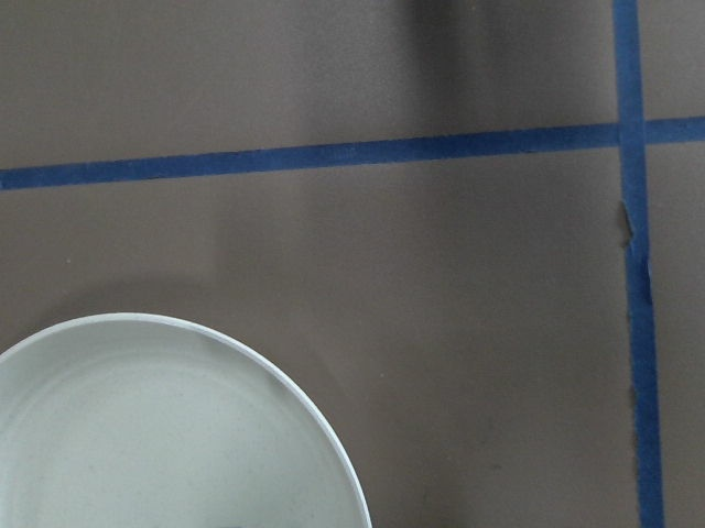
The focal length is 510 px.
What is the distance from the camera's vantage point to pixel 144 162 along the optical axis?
0.775 feet

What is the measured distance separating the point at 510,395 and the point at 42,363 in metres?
0.205

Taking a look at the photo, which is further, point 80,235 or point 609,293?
point 80,235

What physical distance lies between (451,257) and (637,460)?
115 millimetres

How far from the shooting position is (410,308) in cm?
22.3

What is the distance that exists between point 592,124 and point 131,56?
0.208 m

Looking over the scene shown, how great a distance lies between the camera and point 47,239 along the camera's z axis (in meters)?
0.243

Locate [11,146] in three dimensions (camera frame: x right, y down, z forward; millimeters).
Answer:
(-165, -56, 244)

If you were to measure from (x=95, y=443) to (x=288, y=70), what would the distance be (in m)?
0.193

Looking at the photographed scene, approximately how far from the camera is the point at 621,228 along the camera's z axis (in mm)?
213

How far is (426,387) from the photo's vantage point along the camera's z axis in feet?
0.732

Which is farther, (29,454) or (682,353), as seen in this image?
(29,454)

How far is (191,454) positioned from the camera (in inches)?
9.12

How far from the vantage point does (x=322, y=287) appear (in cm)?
22.8

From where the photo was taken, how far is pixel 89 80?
0.785 ft

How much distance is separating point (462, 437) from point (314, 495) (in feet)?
0.225

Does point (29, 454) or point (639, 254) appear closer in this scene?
point (639, 254)

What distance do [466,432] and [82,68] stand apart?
24.3 centimetres

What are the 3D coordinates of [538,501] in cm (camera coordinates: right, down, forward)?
(7.9, 10.2, 21.8)

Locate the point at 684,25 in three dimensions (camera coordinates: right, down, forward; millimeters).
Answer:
(137, -98, 209)

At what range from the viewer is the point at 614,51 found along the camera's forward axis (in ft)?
0.698
